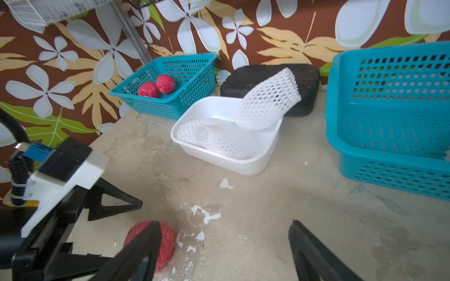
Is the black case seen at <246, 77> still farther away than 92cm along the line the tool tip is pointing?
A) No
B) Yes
A
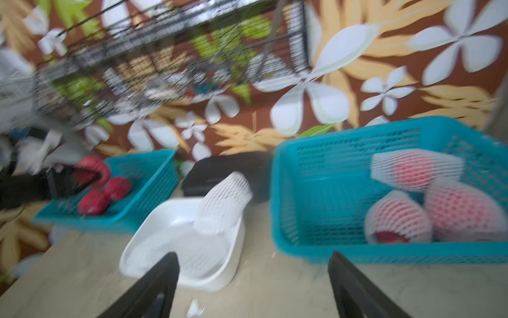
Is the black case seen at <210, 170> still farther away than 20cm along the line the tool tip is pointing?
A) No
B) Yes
B
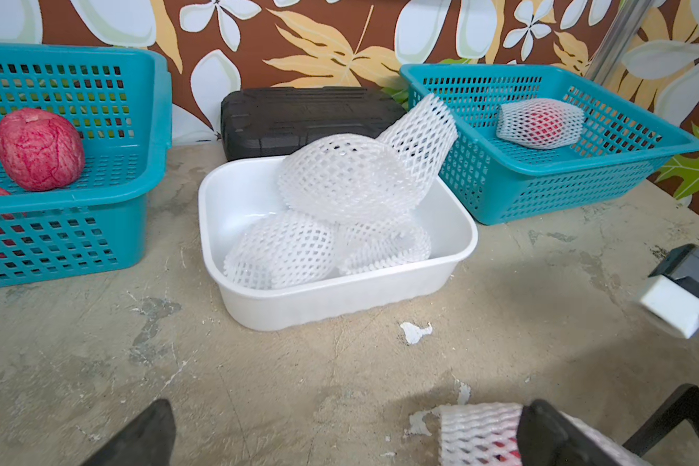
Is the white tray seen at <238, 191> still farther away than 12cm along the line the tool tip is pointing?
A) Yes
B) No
A
